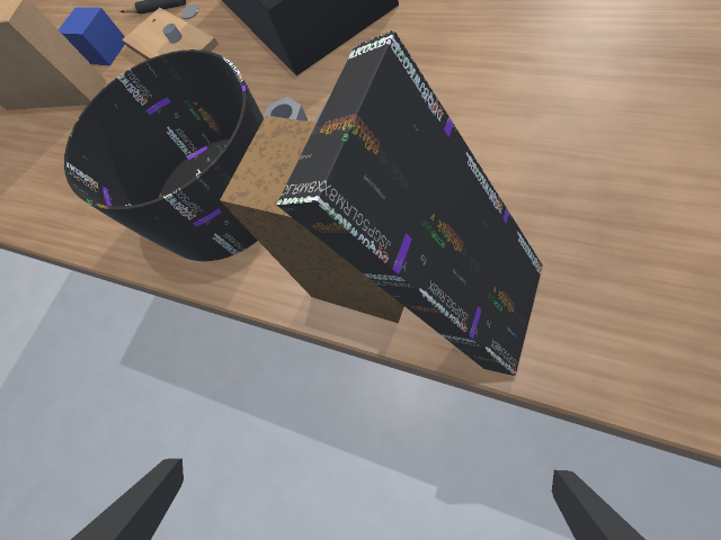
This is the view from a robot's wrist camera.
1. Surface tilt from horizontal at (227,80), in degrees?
88
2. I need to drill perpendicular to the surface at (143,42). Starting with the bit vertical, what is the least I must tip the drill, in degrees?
0
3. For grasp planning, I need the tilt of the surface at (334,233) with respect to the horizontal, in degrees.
90
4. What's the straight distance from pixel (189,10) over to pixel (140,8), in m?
0.066
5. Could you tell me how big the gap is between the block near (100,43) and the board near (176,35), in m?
0.005
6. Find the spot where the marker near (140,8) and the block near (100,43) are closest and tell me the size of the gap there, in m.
0.038
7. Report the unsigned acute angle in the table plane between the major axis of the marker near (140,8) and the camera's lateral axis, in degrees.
3
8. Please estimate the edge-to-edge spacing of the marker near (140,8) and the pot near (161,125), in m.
0.226
